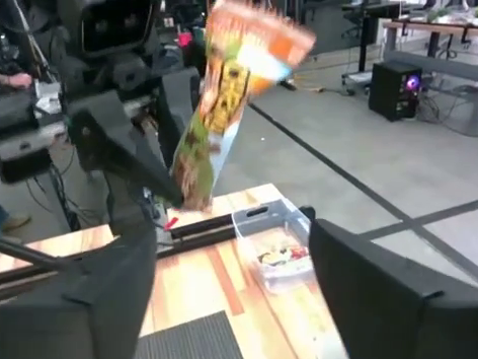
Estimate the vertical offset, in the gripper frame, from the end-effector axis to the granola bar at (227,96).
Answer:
Up: 4.0 centimetres.
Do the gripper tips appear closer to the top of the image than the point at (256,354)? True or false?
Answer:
True.
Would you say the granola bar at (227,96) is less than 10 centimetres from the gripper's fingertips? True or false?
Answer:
True.
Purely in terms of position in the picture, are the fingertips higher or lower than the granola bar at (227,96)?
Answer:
Lower.
